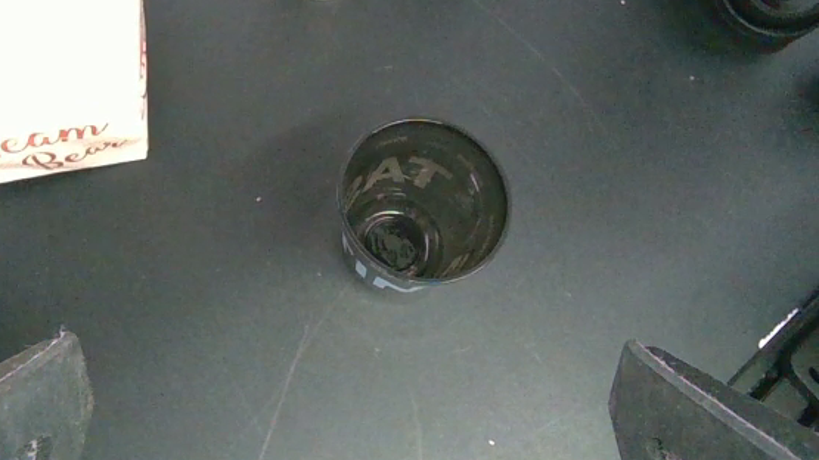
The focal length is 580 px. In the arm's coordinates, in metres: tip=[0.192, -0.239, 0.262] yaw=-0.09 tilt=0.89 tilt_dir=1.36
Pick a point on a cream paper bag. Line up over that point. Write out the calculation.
Cream paper bag: pixel (11, 53)
Going straight down, the gripper lands at: (289, 421)
Offset right in the image ≈ -0.133 m
Offset up in the image ≈ 0.141 m
Image right, in the arm's axes = (cos(yaw), sin(yaw)) = (cos(-0.09), sin(-0.09)) = (0.996, -0.090)
Image up, in the arm's axes = (-sin(yaw), cos(yaw)) = (0.090, 0.996)
Move = offset right × image right + offset up × image up = -0.133 × (0.996, -0.090) + 0.141 × (0.090, 0.996) = (-0.120, 0.152) m
New position = tip + move = (0.192, -0.239) + (-0.120, 0.152) = (0.072, -0.087) m
Length of the move = √((-0.120)² + 0.152²) = 0.194 m
Lined up before moving (within 0.02 m)? 0.194 ≥ 0.02, so no
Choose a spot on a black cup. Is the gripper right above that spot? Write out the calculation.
Black cup: pixel (421, 190)
Going straight down, the gripper lands at: (289, 421)
Offset right in the image ≈ 0.073 m
Offset up in the image ≈ 0.133 m
Image right, in the arm's axes = (cos(yaw), sin(yaw)) = (cos(-0.09), sin(-0.09)) = (0.996, -0.090)
Image up, in the arm's axes = (-sin(yaw), cos(yaw)) = (0.090, 0.996)
Move = offset right × image right + offset up × image up = 0.073 × (0.996, -0.090) + 0.133 × (0.090, 0.996) = (0.085, 0.126) m
New position = tip + move = (0.192, -0.239) + (0.085, 0.126) = (0.277, -0.113) m
Length of the move = √(0.085² + 0.126²) = 0.152 m
Lined up (within 0.02 m)? 0.152 ≥ 0.02, so no
